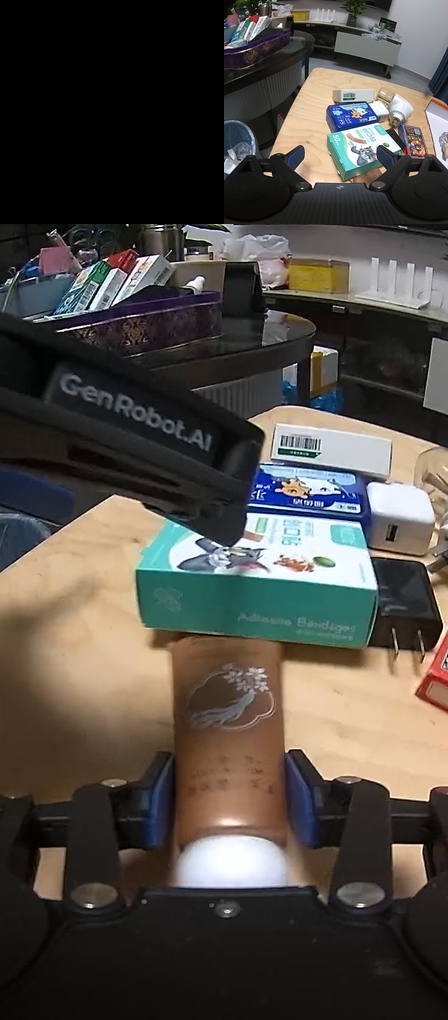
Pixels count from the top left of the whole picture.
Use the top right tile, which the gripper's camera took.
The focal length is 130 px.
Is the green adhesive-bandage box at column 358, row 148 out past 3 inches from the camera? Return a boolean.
True
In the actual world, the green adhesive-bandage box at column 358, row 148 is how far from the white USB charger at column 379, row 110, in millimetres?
Around 115 millimetres
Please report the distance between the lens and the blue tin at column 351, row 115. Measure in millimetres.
Around 226 millimetres
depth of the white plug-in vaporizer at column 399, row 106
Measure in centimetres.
Around 25.3 centimetres
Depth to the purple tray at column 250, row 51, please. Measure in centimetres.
Around 23.4 centimetres
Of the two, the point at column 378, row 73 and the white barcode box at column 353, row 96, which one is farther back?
The point at column 378, row 73
